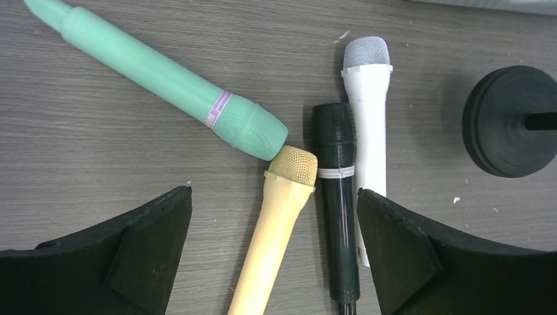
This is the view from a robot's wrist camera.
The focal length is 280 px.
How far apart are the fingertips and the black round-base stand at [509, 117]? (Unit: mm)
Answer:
253 mm.
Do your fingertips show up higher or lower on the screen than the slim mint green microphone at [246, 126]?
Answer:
Lower.
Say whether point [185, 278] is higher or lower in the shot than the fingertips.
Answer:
Lower.
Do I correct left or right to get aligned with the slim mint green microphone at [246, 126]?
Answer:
Left.
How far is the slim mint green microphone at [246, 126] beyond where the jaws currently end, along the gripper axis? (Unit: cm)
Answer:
9.3 cm.
